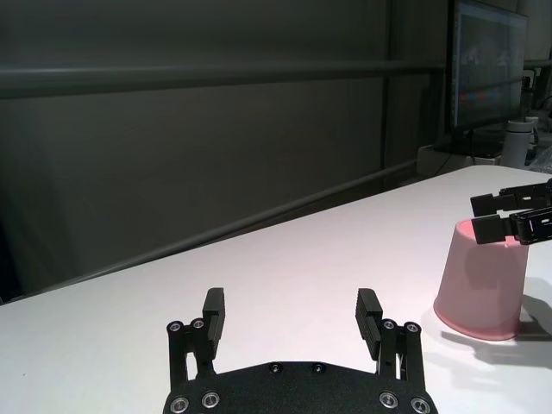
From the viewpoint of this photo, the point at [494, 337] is 267 mm away.
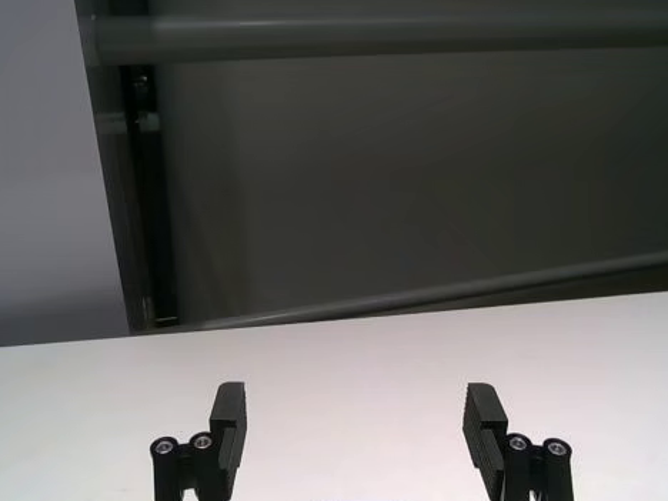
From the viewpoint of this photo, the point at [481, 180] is 947 mm away.
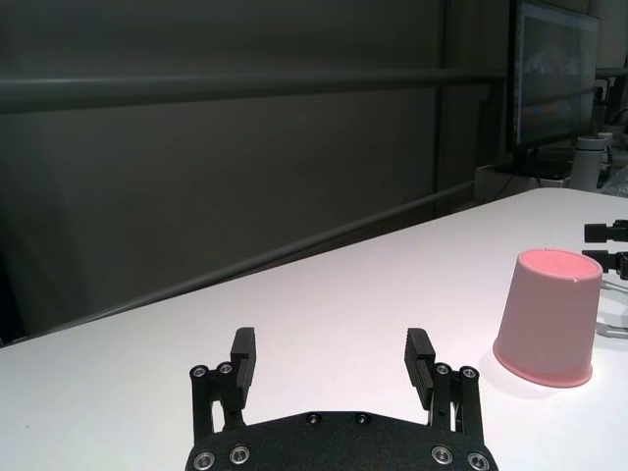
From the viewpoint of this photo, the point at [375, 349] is 319 mm away.
